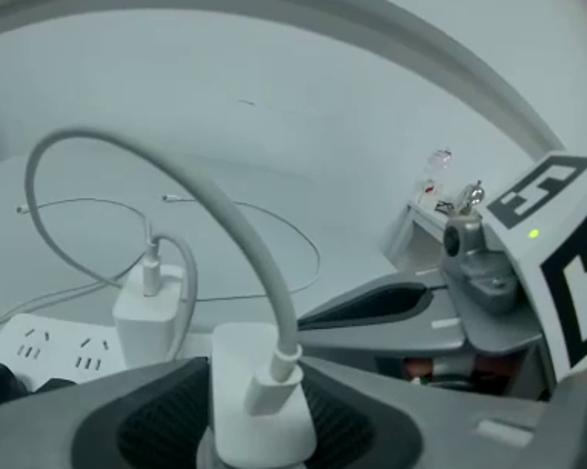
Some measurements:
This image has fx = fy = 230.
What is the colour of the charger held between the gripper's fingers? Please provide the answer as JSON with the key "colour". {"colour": "white"}
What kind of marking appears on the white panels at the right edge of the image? Bold black, blocky marker patterns
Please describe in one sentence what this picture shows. A gripper holds a white charger with a cable attached, near a power strip into which a similar charger is plugged, with further thin cables lying on a pale surface behind.
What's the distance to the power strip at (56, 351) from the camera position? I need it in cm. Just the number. 8.5
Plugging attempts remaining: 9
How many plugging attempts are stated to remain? There are 9 plugging attempts remaining.
